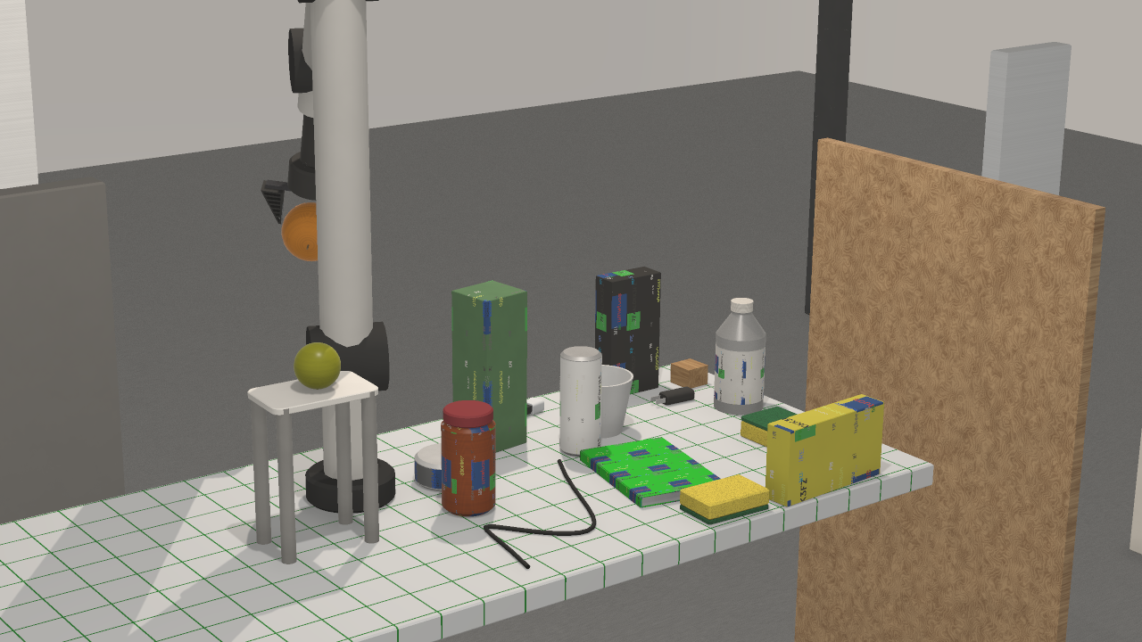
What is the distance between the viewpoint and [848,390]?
3002 millimetres

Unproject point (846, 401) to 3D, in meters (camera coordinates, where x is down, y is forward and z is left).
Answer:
(0.100, 2.442, -0.341)

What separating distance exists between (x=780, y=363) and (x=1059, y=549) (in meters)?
2.183

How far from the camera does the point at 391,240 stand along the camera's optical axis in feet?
19.566

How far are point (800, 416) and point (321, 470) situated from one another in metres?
0.582

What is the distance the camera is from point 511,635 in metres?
3.447

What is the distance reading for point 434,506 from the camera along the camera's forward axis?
2363 millimetres

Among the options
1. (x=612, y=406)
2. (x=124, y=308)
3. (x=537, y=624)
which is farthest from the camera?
(x=124, y=308)

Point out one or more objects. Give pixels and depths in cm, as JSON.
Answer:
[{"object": "jar", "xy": [467, 458], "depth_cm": 230.4}]

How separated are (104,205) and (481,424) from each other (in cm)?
146.4

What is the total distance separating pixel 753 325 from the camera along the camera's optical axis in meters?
2.654

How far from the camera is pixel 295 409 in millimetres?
2153

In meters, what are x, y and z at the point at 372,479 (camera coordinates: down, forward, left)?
(0.179, 2.233, 0.225)

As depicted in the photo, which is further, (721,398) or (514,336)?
(721,398)

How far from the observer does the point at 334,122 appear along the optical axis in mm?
2214

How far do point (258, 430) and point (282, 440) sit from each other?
0.209 ft

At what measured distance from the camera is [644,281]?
8.899 feet

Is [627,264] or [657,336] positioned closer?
[657,336]
